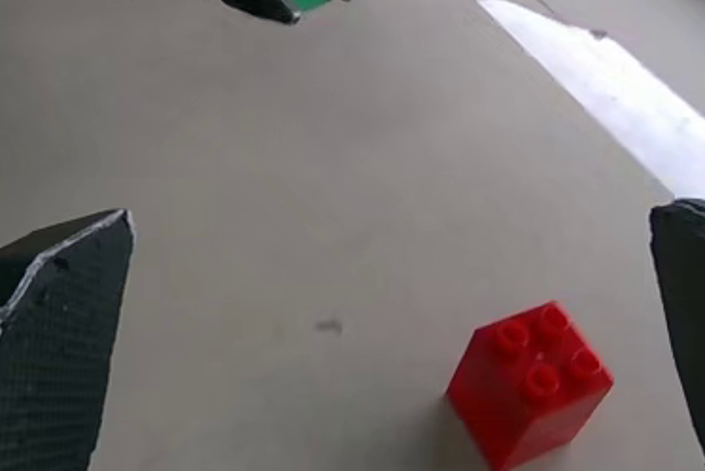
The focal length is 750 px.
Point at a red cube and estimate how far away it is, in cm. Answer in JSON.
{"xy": [530, 384], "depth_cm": 20.8}
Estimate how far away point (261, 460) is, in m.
0.221
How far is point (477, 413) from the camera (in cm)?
22.9
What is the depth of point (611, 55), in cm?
42.2
